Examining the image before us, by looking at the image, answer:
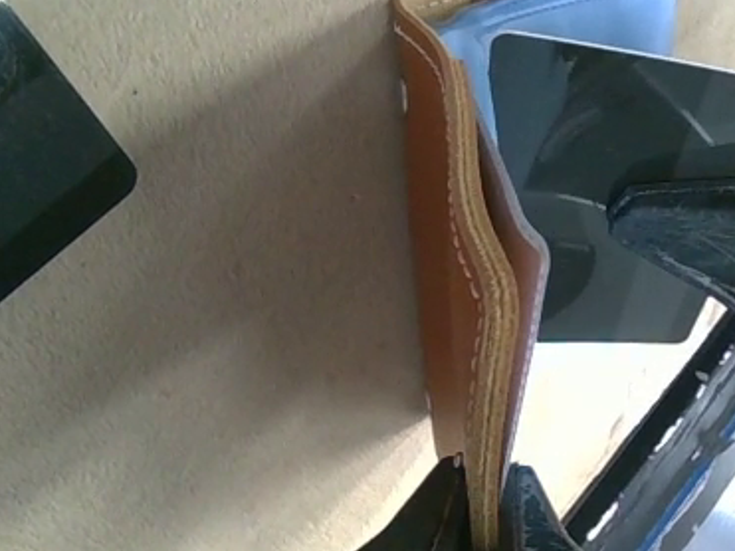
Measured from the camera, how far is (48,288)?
13.1 cm

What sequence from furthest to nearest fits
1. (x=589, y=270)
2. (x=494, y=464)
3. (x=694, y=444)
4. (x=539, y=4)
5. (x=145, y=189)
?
(x=694, y=444), (x=589, y=270), (x=539, y=4), (x=145, y=189), (x=494, y=464)

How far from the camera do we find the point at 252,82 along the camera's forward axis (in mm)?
138

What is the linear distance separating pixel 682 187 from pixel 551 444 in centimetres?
13.7

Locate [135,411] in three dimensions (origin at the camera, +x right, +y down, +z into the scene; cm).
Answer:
(-3.8, 2.3, 15.0)

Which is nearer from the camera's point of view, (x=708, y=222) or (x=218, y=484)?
(x=708, y=222)

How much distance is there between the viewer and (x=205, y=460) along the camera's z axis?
0.543ft

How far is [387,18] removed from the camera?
15.0 centimetres

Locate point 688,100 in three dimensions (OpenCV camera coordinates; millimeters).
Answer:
(53, -30, 137)

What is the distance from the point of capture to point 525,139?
5.93 inches

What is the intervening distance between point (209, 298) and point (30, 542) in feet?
0.158

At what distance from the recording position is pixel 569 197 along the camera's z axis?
0.528 ft

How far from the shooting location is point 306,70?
144 millimetres

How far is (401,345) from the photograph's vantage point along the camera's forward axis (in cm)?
19.1

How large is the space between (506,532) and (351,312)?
79 mm

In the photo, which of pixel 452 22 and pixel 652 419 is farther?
pixel 652 419

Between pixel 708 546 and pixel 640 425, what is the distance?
0.589ft

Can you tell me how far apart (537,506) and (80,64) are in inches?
3.26

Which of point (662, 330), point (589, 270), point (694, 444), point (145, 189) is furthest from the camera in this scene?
point (694, 444)

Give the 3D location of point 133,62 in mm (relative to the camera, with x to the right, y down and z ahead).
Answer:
(-31, -28, 125)

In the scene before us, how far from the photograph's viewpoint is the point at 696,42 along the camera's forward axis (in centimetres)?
22.3

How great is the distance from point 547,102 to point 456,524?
73 millimetres

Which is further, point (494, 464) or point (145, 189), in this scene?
point (145, 189)
